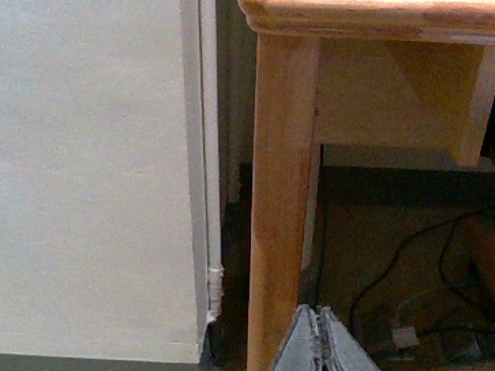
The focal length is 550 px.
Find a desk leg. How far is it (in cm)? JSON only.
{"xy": [285, 57], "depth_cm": 32.8}
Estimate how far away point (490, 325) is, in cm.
118.0
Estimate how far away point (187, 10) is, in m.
0.628
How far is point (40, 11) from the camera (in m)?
0.613
